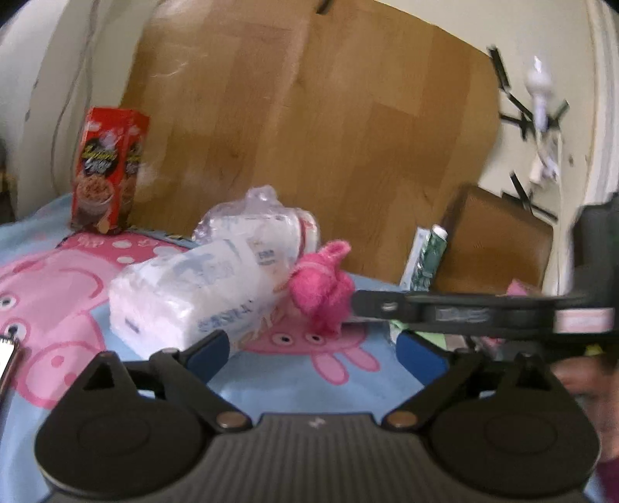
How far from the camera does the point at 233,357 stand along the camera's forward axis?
0.674ft

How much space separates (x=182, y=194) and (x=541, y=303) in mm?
546

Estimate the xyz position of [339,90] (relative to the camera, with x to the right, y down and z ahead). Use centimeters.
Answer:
(4.0, -31.2, 44.4)

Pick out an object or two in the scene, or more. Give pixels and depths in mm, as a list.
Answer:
- cartoon-pig blanket (271, 382): 192 mm
- pink fluffy towel toy (323, 288): 235 mm

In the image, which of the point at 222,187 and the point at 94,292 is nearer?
the point at 94,292

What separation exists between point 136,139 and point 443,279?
2.006 ft

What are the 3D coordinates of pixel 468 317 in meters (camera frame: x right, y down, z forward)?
(0.087, 0.029, 0.147)

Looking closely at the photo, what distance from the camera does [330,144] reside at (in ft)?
1.574

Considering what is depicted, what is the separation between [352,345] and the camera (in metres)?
0.268

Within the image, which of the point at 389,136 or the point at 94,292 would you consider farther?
the point at 389,136

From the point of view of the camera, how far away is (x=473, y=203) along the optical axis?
50.9 cm

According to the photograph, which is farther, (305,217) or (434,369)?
(305,217)

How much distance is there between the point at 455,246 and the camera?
53.5 centimetres

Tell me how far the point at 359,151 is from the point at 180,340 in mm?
446

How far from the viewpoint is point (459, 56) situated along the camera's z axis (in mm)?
412

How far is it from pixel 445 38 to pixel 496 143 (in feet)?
0.822

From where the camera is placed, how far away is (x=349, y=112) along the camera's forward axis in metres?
0.458

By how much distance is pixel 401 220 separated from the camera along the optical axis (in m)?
0.535
